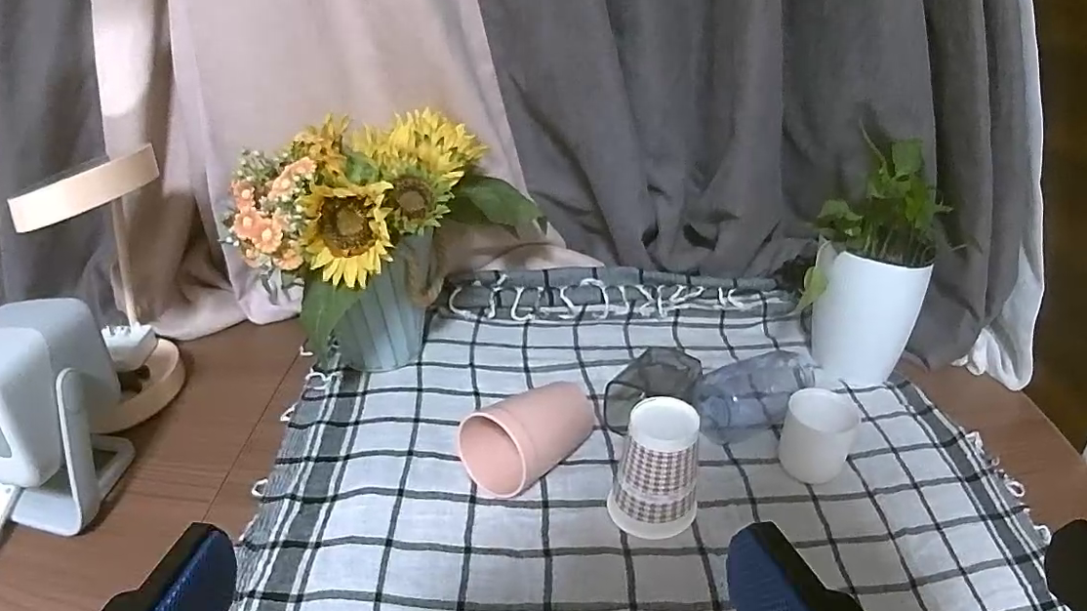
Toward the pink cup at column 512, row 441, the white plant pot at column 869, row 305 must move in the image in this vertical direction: down.
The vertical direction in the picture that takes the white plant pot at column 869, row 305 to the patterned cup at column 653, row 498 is down.
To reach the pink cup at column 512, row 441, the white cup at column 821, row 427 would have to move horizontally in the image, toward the left.
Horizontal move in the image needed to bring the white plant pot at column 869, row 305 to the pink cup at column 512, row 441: left.
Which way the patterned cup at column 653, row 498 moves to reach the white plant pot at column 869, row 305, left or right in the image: right.
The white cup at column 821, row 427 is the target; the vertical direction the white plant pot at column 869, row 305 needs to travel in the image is down.
